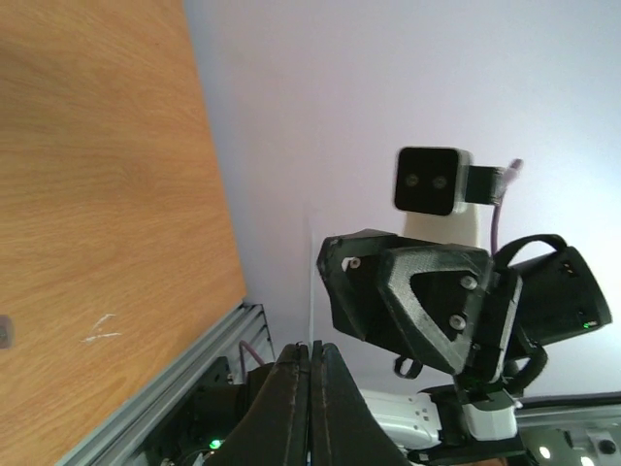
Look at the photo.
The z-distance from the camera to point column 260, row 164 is 0.73 metres.
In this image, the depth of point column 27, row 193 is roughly 0.31 metres.
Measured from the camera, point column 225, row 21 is 0.71 metres away.
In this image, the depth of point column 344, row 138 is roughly 0.70 metres.
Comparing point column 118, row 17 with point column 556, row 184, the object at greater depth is point column 556, row 184.
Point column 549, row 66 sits 0.62 metres from the camera.
